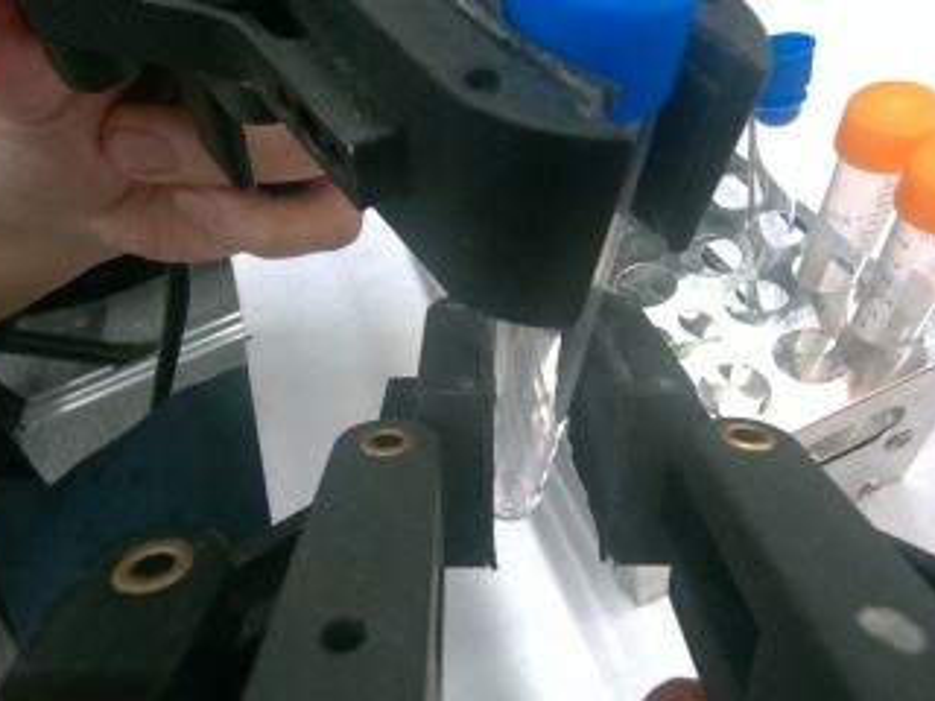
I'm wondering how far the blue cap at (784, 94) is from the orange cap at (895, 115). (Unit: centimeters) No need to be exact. around 3 centimetres
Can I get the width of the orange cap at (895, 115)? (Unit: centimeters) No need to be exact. around 2 centimetres
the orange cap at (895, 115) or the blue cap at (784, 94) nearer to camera the orange cap
